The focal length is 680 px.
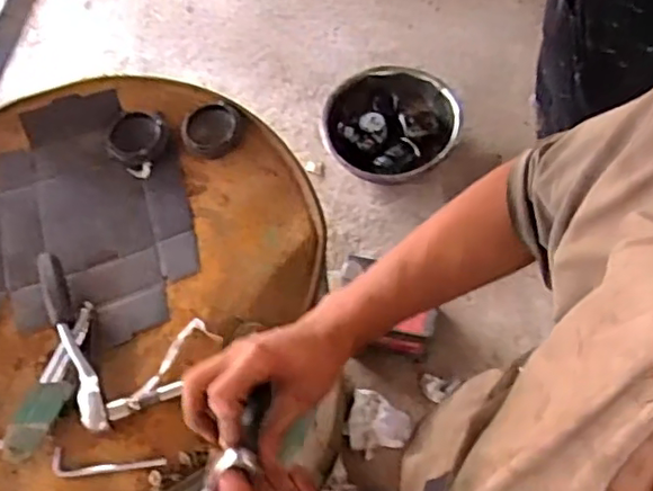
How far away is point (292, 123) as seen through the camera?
2.128 meters

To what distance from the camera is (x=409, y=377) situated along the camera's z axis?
1.666m

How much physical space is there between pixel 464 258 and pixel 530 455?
0.211 metres

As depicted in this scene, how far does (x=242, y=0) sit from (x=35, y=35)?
745 millimetres

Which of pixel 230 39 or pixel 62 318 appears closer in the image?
pixel 62 318

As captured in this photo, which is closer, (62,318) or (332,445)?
(62,318)

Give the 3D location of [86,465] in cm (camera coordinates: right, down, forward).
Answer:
(-25.7, 23.5, 72.1)

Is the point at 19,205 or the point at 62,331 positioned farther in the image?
the point at 19,205

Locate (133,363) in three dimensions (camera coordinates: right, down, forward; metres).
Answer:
(-0.218, 0.133, 0.765)

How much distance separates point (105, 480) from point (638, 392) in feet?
1.927

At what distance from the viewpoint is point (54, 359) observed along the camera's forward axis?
0.765 metres

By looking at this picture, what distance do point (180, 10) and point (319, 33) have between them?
1.736 feet

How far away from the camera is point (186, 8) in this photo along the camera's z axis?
2440 millimetres

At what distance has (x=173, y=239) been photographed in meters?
0.845

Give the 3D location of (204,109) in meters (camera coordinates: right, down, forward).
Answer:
(-0.166, -0.184, 0.919)

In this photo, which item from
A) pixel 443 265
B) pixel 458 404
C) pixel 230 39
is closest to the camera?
pixel 443 265

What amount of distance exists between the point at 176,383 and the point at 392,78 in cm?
151.2

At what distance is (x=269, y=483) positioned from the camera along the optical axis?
484 millimetres

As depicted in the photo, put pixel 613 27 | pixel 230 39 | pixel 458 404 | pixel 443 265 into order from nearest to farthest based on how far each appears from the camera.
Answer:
pixel 443 265 → pixel 458 404 → pixel 613 27 → pixel 230 39

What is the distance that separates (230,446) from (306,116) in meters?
1.736

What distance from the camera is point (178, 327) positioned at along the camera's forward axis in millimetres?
783

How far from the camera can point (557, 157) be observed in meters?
0.494

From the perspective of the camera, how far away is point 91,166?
90.7cm
